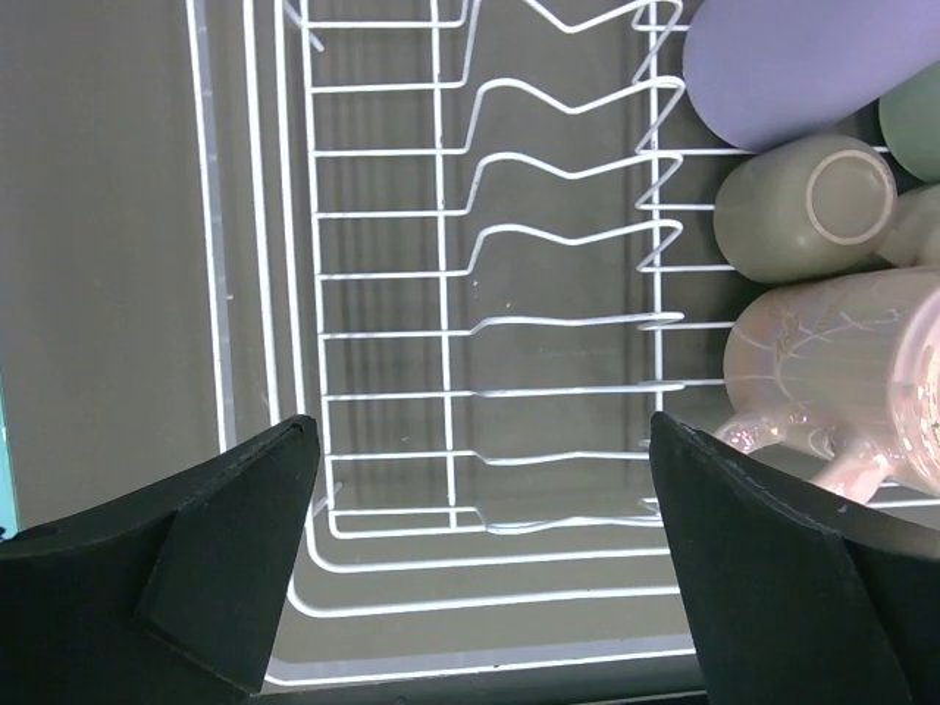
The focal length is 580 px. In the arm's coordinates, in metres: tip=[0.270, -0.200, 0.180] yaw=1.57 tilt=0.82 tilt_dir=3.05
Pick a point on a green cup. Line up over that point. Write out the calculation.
Green cup: pixel (918, 116)
Going straight down, the gripper lands at: (456, 372)
Offset right in the picture ≈ 0.224 m
Offset up in the picture ≈ 0.126 m
Picture right, in the arm's axes = (cos(yaw), sin(yaw)) = (cos(1.57), sin(1.57)) = (0.001, 1.000)
Picture up, in the arm's axes = (-sin(yaw), cos(yaw)) = (-1.000, 0.001)
Move = offset right * picture right + offset up * picture up = 0.224 * (0.001, 1.000) + 0.126 * (-1.000, 0.001) = (-0.126, 0.224) m
Goal = tip + move = (0.270, -0.200) + (-0.126, 0.224) = (0.144, 0.024) m
Length of the move = sqrt((-0.126)^2 + 0.224^2) = 0.257 m
Lined up before moving (within 0.02 m)? 0.257 >= 0.02, so no
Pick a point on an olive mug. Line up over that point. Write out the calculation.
Olive mug: pixel (799, 212)
Going straight down, the gripper lands at: (456, 372)
Offset right in the picture ≈ 0.141 m
Offset up in the picture ≈ 0.073 m
Picture right, in the arm's axes = (cos(yaw), sin(yaw)) = (cos(1.57), sin(1.57)) = (0.001, 1.000)
Picture up, in the arm's axes = (-sin(yaw), cos(yaw)) = (-1.000, 0.001)
Move = offset right * picture right + offset up * picture up = 0.141 * (0.001, 1.000) + 0.073 * (-1.000, 0.001) = (-0.073, 0.141) m
Goal = tip + move = (0.270, -0.200) + (-0.073, 0.141) = (0.197, -0.059) m
Length of the move = sqrt((-0.073)^2 + 0.141^2) = 0.159 m
Lined up before moving (within 0.02 m)? 0.159 >= 0.02, so no
